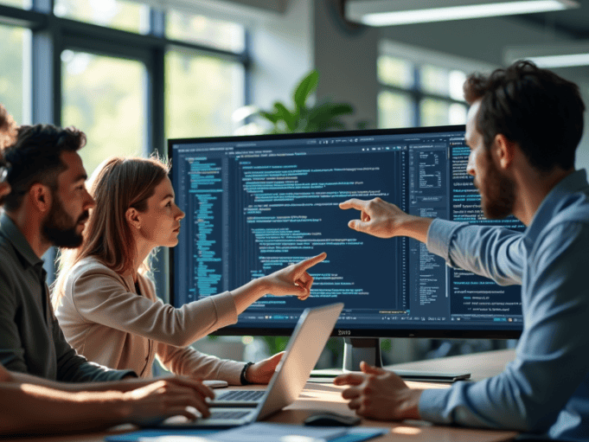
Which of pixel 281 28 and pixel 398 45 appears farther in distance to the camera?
pixel 398 45

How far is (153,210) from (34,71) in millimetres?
2874

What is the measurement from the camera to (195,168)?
7.90 ft

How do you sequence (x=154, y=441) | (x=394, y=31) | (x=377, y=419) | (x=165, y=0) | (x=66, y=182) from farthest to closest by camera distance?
(x=394, y=31), (x=165, y=0), (x=66, y=182), (x=377, y=419), (x=154, y=441)

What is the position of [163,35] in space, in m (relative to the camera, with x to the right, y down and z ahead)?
(-0.86, -1.21, 5.81)

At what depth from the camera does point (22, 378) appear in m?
1.72

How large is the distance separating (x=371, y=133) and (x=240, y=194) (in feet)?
1.24

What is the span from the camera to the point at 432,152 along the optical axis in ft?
7.33

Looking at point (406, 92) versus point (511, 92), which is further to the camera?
point (406, 92)

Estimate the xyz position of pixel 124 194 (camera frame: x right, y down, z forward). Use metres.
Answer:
(-0.46, -0.07, 2.39)

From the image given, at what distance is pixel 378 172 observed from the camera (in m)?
2.27

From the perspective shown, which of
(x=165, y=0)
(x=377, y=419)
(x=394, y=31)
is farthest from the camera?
(x=394, y=31)

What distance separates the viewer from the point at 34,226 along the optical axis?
6.60ft

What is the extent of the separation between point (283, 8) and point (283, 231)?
172 inches

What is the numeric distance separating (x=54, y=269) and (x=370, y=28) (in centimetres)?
342

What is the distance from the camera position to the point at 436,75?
31.1 feet

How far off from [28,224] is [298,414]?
2.46ft

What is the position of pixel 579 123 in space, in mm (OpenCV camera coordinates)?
(545, -187, 1735)

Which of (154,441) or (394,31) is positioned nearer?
(154,441)

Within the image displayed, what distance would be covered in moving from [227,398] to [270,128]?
3.73 m

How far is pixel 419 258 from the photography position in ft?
7.36

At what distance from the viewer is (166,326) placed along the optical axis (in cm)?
217

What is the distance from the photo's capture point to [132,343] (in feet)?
7.75
